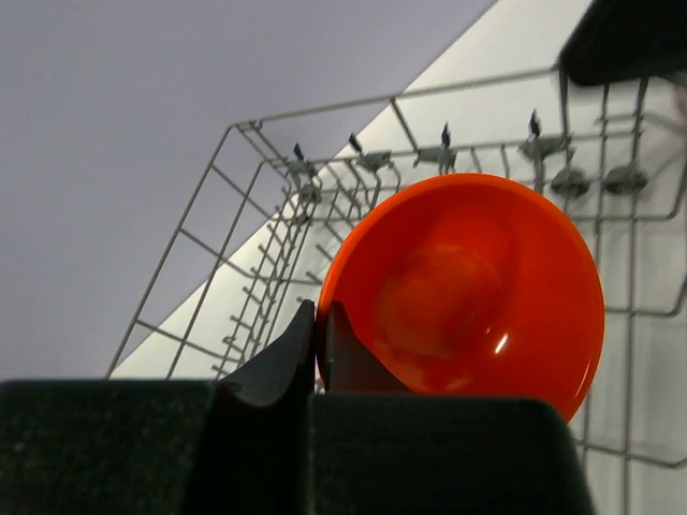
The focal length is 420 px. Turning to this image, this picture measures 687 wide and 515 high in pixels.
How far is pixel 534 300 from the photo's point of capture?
178 millimetres

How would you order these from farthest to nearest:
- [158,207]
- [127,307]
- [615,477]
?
[127,307], [158,207], [615,477]

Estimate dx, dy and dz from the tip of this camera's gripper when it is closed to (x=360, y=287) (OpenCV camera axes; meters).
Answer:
(0.013, -0.007, 0.021)

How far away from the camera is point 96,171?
0.487 m

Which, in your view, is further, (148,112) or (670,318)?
(148,112)

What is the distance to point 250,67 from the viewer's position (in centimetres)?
51.1

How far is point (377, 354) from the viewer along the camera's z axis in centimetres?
18.5

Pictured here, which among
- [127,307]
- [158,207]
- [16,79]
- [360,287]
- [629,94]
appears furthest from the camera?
[127,307]

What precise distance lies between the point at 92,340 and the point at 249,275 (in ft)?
0.851

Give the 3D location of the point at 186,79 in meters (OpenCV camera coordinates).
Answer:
(-0.181, -0.209, 0.484)

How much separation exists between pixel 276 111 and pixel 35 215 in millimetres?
315

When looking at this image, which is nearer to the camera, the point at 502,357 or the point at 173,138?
the point at 502,357

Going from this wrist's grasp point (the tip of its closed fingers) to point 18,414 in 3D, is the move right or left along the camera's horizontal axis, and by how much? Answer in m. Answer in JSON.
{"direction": "left", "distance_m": 0.019}

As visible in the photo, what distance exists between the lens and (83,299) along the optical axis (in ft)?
1.863

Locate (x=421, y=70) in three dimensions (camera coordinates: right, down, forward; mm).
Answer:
(121, -290, 639)

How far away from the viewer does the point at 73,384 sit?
34mm

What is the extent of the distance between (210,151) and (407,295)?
1.427 feet

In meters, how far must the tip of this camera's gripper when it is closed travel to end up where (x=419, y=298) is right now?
0.060

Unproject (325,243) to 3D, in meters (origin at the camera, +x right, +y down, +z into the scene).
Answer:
(-0.021, -0.023, 0.551)

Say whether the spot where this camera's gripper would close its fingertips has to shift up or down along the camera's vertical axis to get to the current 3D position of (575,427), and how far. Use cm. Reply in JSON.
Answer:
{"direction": "down", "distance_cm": 11.8}

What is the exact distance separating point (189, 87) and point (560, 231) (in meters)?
0.464

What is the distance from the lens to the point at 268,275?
577 millimetres

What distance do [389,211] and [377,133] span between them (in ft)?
1.662

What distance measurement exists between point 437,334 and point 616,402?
0.238 m

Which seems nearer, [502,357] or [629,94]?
[502,357]

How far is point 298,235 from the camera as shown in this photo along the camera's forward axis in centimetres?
58.0

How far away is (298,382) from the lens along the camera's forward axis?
81mm
